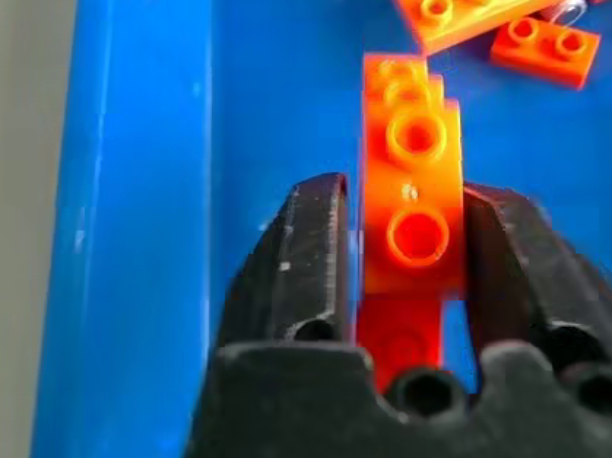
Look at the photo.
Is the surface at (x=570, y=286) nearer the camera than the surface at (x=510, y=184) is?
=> yes
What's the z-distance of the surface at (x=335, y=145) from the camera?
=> 7.1 in
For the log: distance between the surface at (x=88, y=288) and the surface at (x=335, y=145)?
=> 3.3 in
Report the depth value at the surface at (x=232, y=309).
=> 2.8 in
